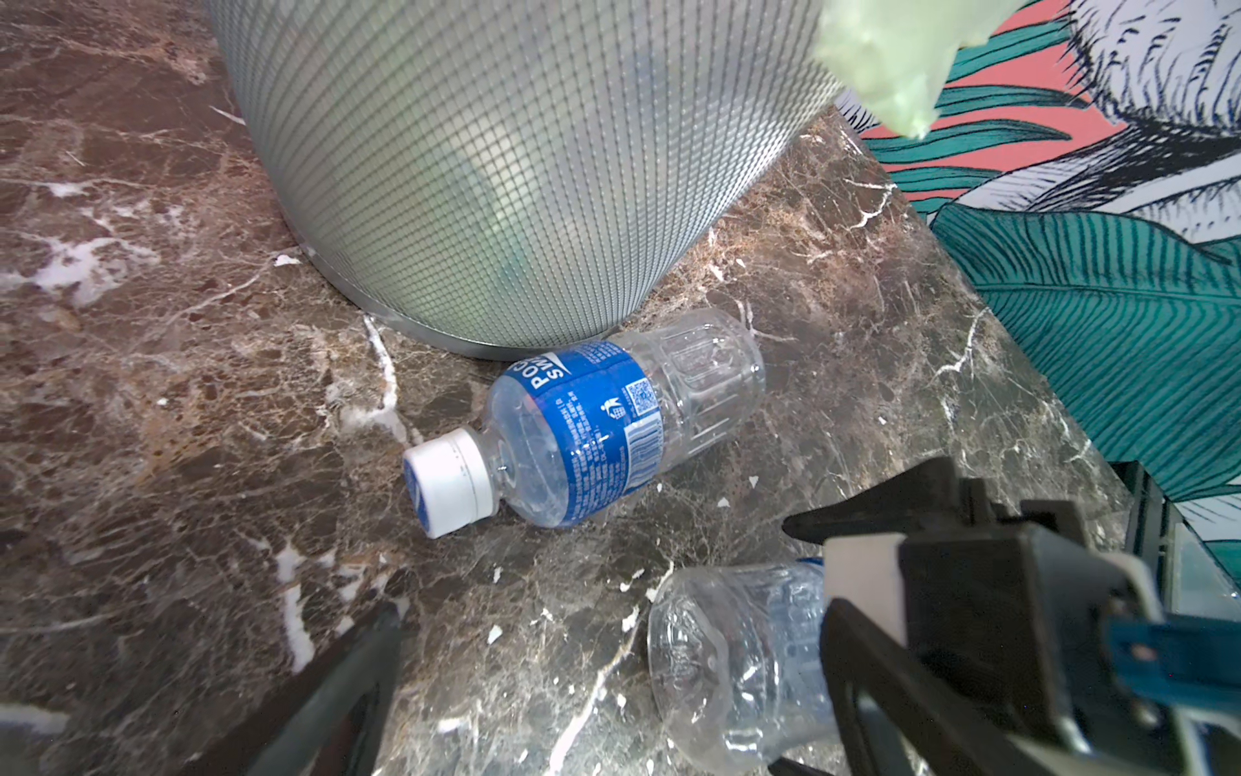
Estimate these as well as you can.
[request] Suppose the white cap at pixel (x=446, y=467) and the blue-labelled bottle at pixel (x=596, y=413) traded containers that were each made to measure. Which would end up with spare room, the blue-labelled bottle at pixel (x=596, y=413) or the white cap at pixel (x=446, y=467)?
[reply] The white cap
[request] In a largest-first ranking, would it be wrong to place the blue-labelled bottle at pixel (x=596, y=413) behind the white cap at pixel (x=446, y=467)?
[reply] Yes
